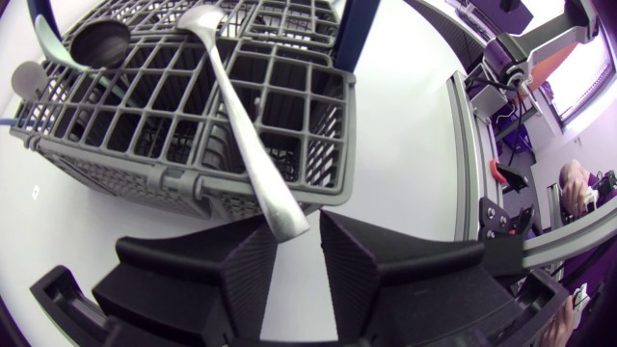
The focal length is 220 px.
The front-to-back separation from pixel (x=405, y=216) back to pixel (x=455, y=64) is 9 in.
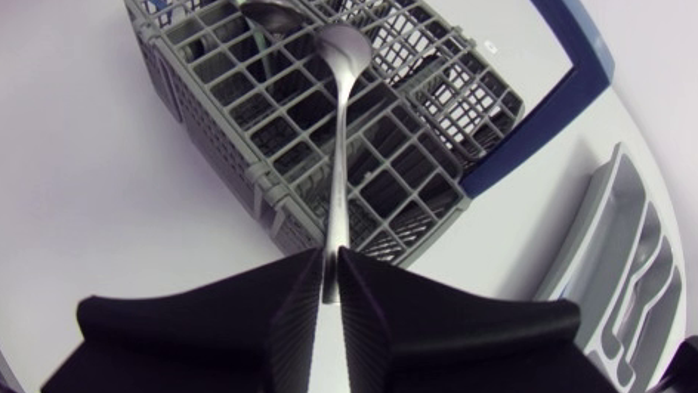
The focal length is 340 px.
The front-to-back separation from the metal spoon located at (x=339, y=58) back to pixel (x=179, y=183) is 3 in.
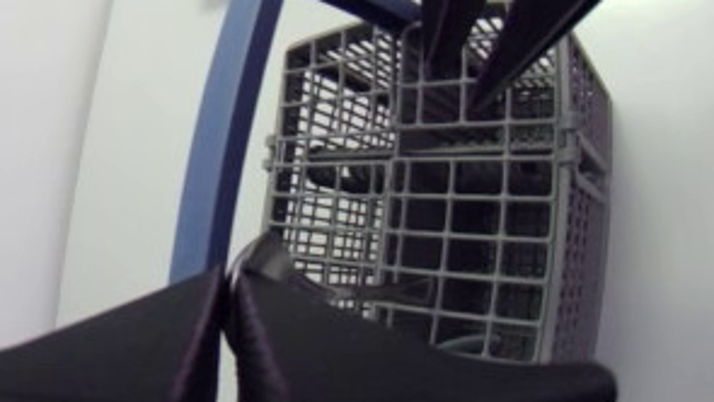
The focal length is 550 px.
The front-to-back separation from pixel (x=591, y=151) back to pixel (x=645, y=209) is 2 in.
